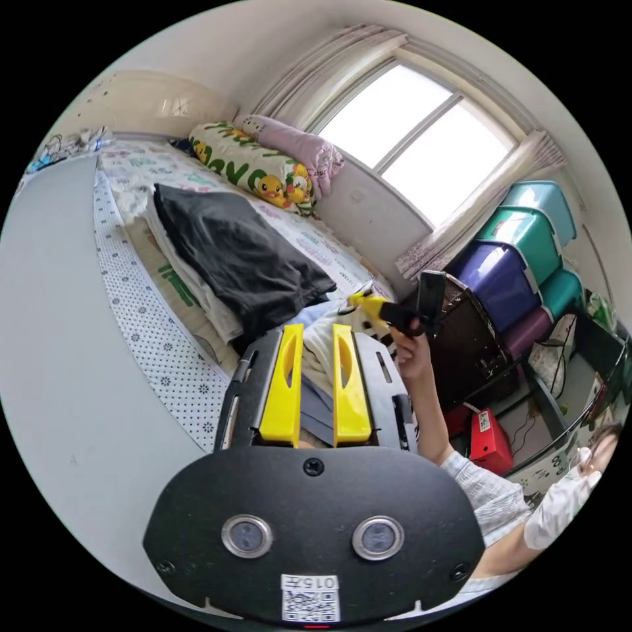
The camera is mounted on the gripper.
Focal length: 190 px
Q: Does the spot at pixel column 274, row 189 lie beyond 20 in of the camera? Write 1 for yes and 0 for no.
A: 1
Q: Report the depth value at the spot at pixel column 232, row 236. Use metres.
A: Looks like 0.295 m.
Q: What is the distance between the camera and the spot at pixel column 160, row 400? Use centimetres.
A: The spot at pixel column 160, row 400 sits about 14.3 cm away.
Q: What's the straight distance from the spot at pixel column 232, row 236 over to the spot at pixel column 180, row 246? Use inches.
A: ~3.8 in
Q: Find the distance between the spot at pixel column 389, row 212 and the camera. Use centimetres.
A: Maybe 128.4 cm.
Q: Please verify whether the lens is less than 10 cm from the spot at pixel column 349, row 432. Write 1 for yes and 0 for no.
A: 1
